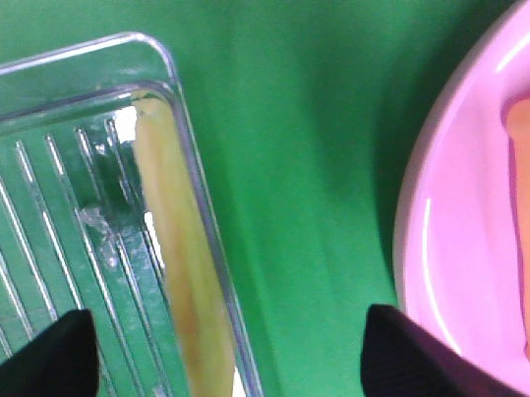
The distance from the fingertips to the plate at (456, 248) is 11.2 cm.
